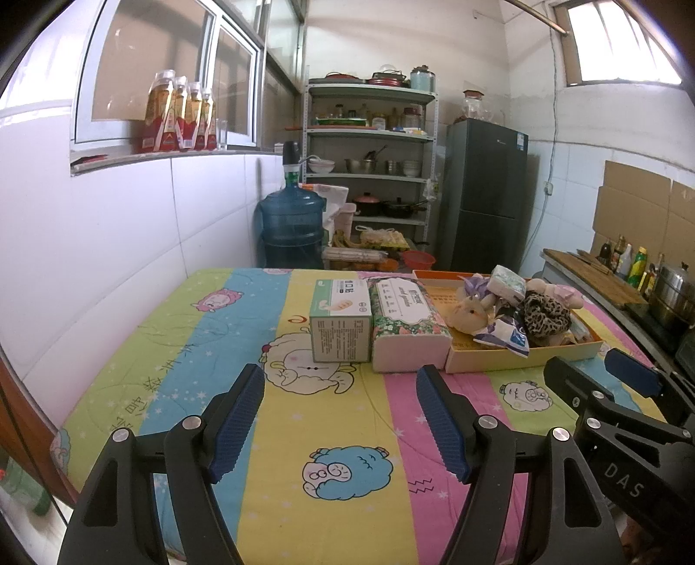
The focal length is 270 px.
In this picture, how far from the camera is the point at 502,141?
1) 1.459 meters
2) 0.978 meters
1) 1.459 meters
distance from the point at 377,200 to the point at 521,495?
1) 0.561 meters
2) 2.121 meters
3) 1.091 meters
2) 2.121 meters
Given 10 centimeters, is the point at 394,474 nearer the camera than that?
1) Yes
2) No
2) No
